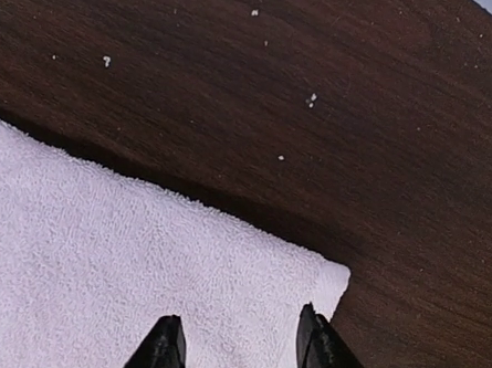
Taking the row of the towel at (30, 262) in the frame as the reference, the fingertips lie below it.
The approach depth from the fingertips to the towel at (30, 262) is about 64 millimetres.
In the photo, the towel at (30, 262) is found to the left of the gripper.
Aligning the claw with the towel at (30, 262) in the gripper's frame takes 110 millimetres to the left and 43 millimetres down.
